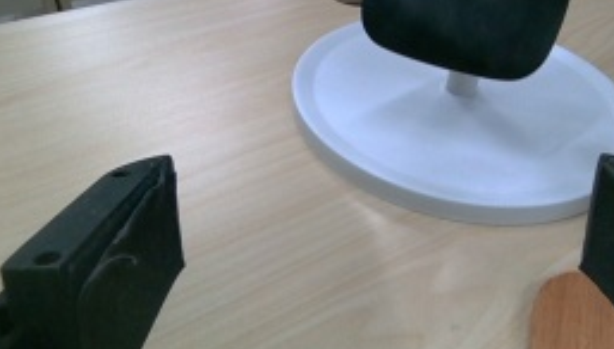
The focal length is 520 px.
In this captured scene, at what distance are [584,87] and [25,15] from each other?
1364 mm

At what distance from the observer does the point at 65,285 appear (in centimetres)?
6.4

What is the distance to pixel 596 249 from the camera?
3.65 inches

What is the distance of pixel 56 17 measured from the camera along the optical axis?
395 mm

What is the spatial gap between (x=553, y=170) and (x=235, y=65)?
0.208 metres

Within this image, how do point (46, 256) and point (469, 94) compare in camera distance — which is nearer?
point (46, 256)

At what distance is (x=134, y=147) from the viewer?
284 millimetres

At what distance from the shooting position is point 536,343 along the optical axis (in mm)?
189

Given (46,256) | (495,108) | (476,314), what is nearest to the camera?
(46,256)

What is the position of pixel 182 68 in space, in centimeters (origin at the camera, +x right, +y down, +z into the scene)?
(-8.2, -7.1, 34.5)

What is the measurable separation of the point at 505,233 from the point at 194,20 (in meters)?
0.280

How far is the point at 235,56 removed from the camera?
0.360 metres

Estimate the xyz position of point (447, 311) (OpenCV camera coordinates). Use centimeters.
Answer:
(5.7, 5.5, 20.9)

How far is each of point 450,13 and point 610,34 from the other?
0.830ft

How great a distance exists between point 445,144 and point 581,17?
9.80 inches

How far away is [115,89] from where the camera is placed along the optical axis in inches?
12.74

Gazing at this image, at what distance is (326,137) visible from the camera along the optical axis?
0.274 metres

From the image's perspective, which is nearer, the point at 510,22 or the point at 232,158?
the point at 510,22

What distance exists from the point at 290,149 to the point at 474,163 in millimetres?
97

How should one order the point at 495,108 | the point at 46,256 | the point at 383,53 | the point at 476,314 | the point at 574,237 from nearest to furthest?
the point at 46,256
the point at 476,314
the point at 574,237
the point at 495,108
the point at 383,53

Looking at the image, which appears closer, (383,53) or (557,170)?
(557,170)

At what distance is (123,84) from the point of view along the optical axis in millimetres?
328

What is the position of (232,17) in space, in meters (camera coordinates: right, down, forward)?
(-0.058, -0.123, 0.405)
